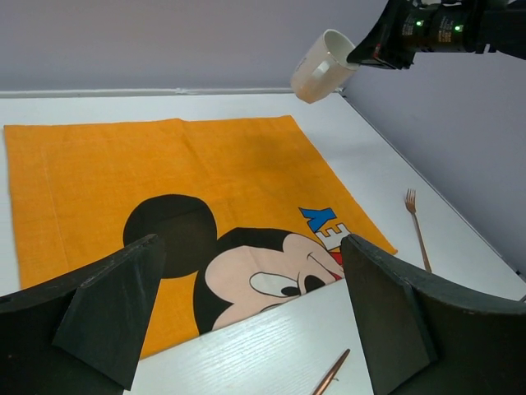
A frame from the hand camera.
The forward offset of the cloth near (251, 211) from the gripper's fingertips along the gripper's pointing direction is 25.3 cm.
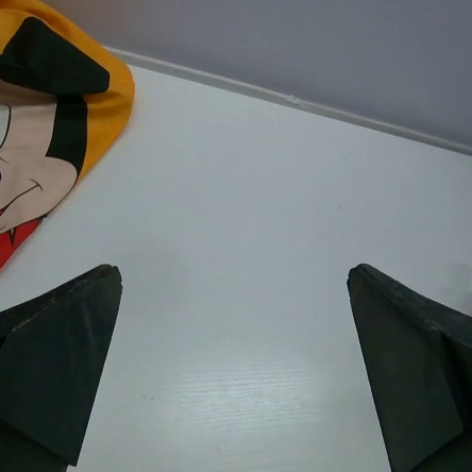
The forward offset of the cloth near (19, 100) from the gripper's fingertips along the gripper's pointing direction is 32.3 cm.
